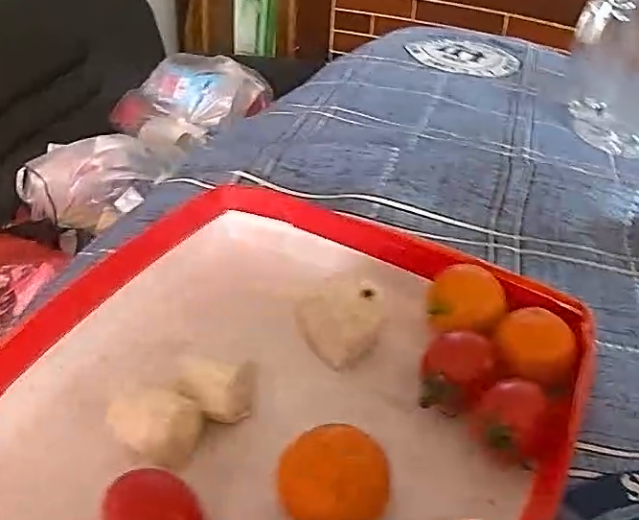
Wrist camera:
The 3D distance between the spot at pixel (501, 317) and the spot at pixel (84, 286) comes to 0.181 m.
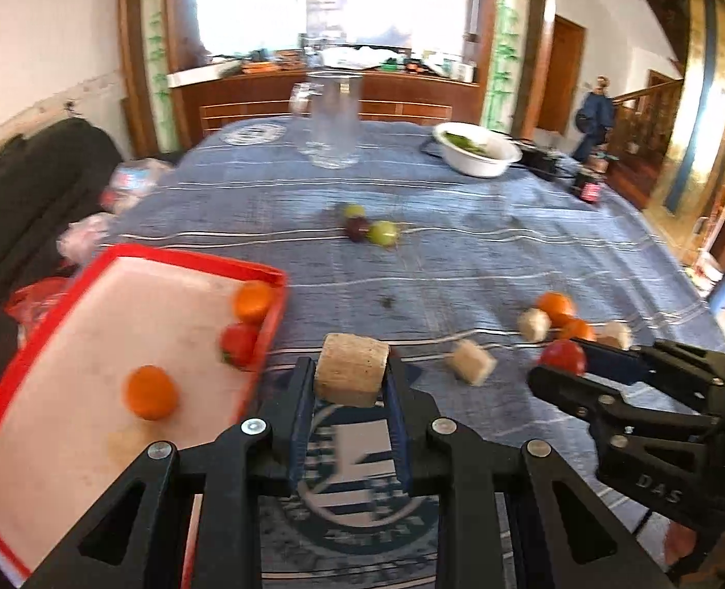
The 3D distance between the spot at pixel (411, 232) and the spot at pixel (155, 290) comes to 0.271 m.
